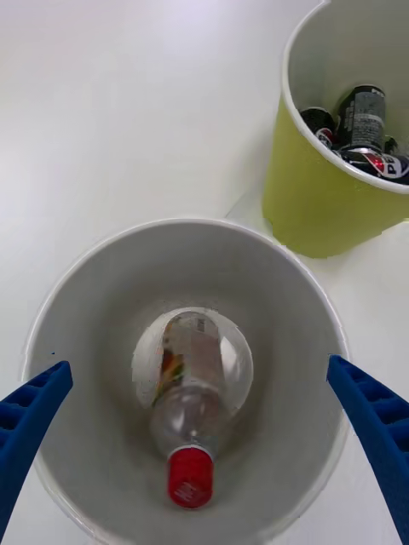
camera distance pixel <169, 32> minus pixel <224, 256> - 273 millimetres
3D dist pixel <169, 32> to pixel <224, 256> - 477 millimetres
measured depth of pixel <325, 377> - 232 millimetres
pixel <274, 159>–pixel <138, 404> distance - 300 millimetres
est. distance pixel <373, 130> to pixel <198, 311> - 266 millimetres
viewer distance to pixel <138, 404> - 363 millimetres
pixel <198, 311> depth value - 385 millimetres
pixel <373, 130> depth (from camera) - 340 millimetres
